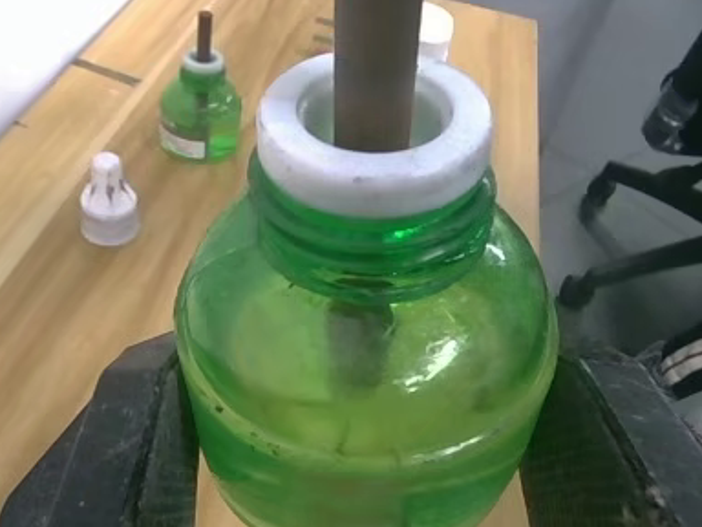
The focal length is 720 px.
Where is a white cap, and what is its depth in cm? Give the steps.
Position in the image: (108, 200)
Endpoints: (110, 152), (110, 246)
Size in the image = 246 - 152 = 94 px
True size ≈ 4.3 cm
Depth = focal length × true size / size in the image = 720 × 4.3 / 94 = 32.9 cm
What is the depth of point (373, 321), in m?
0.069
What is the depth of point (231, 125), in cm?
38.8
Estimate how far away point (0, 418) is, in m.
0.264
